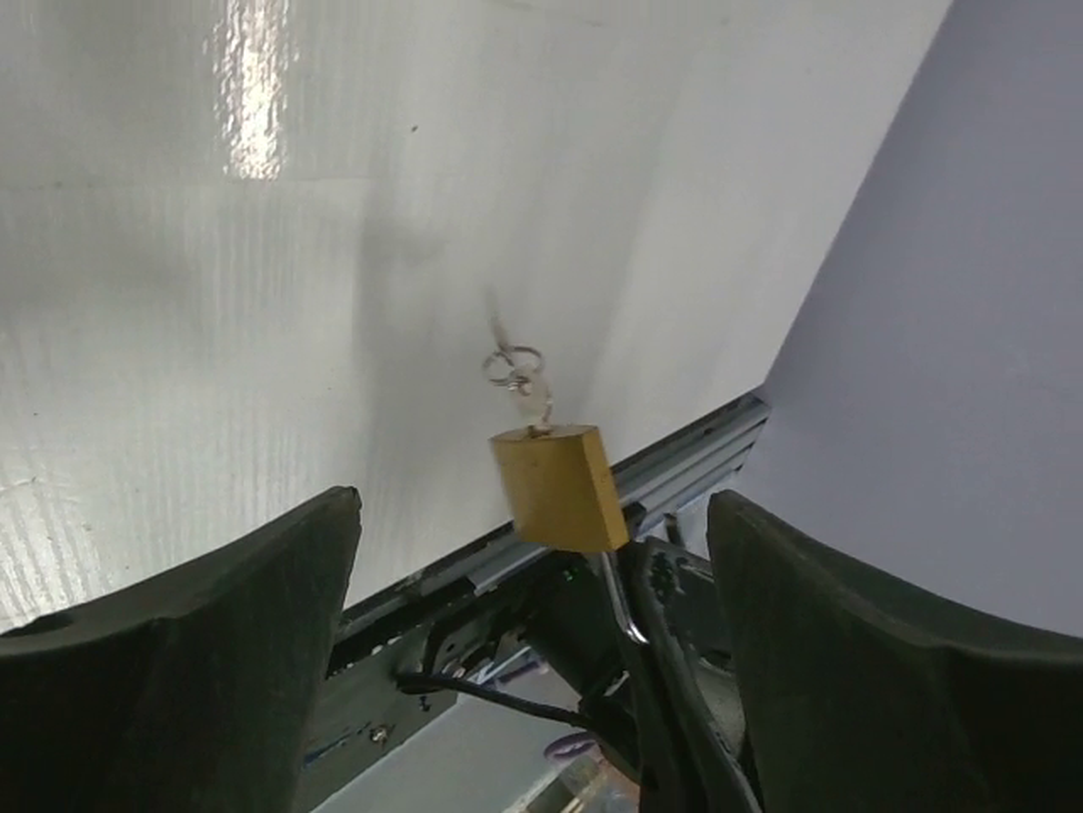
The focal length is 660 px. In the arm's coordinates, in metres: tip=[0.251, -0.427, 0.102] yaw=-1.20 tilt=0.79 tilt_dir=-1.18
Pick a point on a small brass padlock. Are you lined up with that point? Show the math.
Small brass padlock: pixel (554, 473)
Spot straight below the gripper: (309, 311)
Error right in the picture ≈ 0.014 m
Error up in the picture ≈ -0.011 m
Picture right, in the arm's axes = (cos(yaw), sin(yaw)) = (cos(-1.20), sin(-1.20)) = (0.362, -0.932)
Picture up, in the arm's axes = (-sin(yaw), cos(yaw)) = (0.932, 0.362)
Move = error right · picture right + error up · picture up = 0.014 · (0.362, -0.932) + (-0.011) · (0.932, 0.362) = (-0.005, -0.017) m
Goal = tip + move = (0.251, -0.427) + (-0.005, -0.017) = (0.246, -0.444) m
Distance to move = √((-0.005)² + (-0.017)²) = 0.018 m
Lined up (within 0.02 m)? 0.018 < 0.02, so yes
